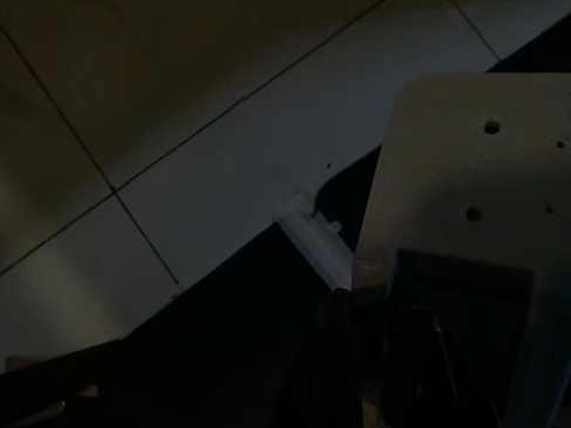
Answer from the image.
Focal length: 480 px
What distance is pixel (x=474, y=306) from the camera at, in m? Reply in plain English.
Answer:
I'd estimate 0.099 m.
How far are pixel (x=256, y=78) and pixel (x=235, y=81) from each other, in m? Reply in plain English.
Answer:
roughly 0.032 m
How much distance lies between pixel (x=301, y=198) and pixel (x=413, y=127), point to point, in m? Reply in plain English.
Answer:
Roughly 0.558 m.
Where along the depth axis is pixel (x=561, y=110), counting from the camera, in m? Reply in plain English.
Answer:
It's roughly 0.102 m from the lens.
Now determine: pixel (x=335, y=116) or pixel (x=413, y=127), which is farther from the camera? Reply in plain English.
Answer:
pixel (x=335, y=116)
